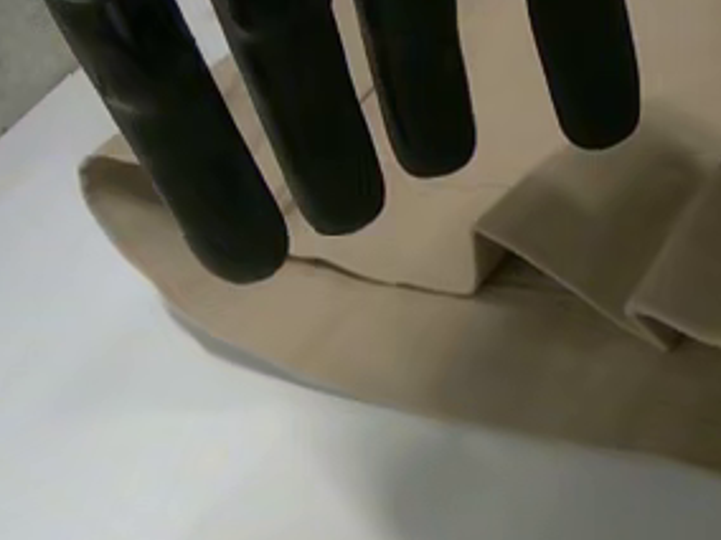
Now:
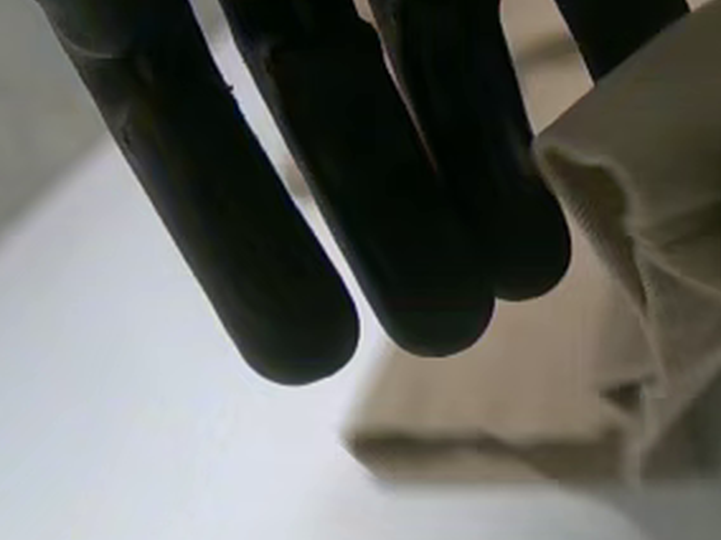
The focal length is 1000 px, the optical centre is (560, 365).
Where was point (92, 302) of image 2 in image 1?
[35, 217]
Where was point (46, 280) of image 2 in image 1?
out of view
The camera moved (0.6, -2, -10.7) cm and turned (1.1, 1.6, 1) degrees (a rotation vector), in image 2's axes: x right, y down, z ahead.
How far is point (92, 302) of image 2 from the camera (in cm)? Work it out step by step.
Same point in image 1: (35, 217)
Lens distortion: small
Corrected for the turn = (35, 217) rotated by (-1.1, -1.6, -1) degrees = (-2, 244)
Disparity in x = -2 - 92 = -94 px
Pixels from centre = -2 - 560 = -562 px
Depth = (focal length * move right - pixels from centre * move ahead) / disparity = (1000 * 0.6 - (-562) * (-10.7)) / (-94) = (600 - 6013.4) / (-94) = -5413.4 / (-94) = 57.6 cm
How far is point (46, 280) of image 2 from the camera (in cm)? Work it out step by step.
Same point in image 1: out of view, so can't triangulate
Depth by eye: about 63.7 cm
